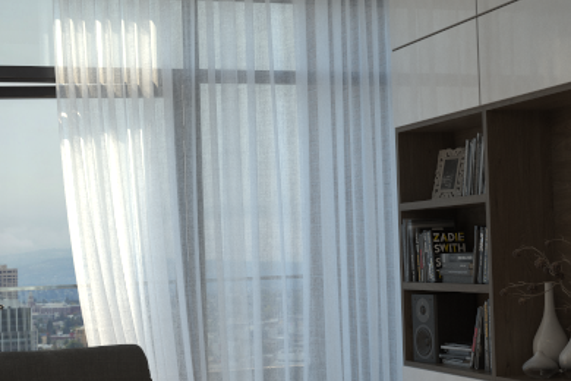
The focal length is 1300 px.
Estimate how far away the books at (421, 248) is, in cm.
648.0
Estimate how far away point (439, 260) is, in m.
6.19
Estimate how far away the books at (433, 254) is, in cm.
639.4
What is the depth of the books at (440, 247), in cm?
629.2
